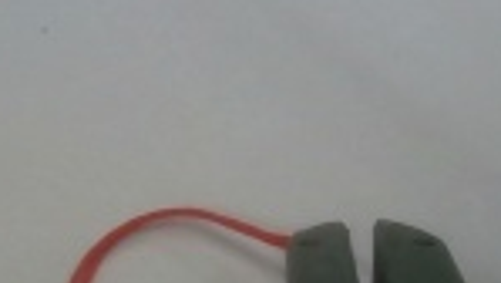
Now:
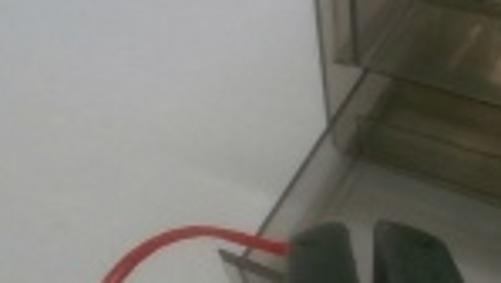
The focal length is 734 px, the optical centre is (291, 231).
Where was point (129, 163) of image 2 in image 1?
out of view
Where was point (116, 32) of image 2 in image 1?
out of view
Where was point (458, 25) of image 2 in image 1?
out of view
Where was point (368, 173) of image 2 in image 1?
out of view
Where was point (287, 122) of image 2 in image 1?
out of view
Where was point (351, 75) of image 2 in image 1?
out of view
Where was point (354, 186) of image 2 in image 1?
out of view
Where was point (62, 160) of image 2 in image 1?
out of view
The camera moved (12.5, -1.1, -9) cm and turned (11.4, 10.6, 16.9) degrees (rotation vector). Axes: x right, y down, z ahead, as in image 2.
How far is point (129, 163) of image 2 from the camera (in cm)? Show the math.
In image 1: out of view, so can't triangulate
Depth by eye ≈ 25.2 cm
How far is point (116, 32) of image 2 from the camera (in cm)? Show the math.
In image 1: out of view, so can't triangulate
Depth by eye ≈ 29.8 cm
